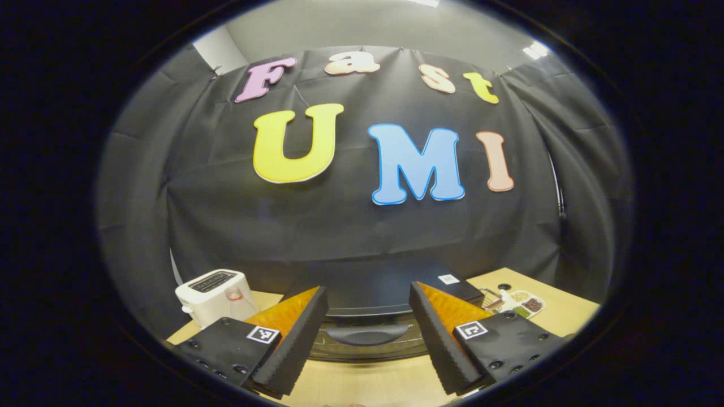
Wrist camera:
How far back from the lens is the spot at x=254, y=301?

41.8cm

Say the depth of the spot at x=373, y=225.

58.3cm

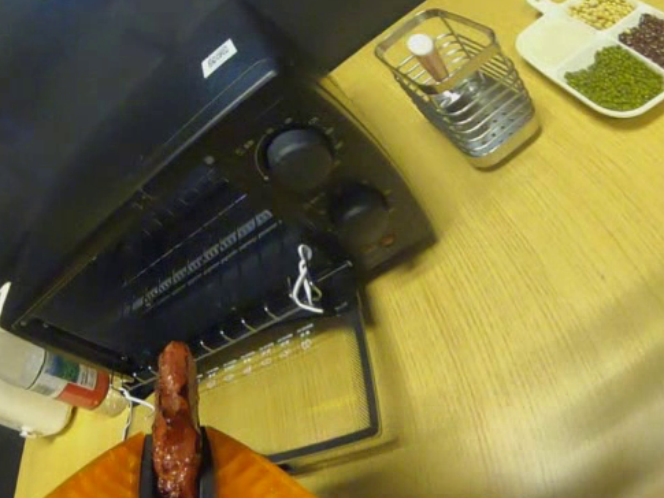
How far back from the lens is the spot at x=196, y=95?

24.3cm

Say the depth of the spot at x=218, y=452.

11.3cm

